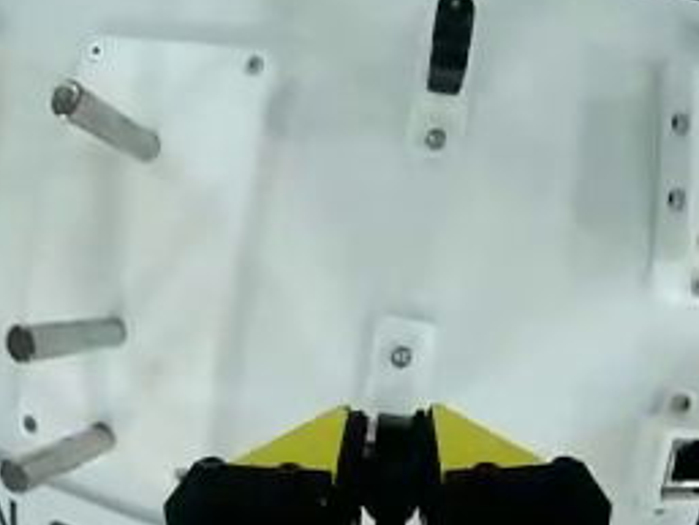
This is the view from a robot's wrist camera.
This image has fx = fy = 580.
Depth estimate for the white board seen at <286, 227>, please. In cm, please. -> 14.2 centimetres
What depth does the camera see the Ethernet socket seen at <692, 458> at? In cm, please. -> 11.5 centimetres
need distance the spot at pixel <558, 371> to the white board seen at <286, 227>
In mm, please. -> 76 millimetres
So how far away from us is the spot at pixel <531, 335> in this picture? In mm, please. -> 134 millimetres
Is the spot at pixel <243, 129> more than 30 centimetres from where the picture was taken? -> No
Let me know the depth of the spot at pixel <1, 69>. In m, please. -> 0.155 metres
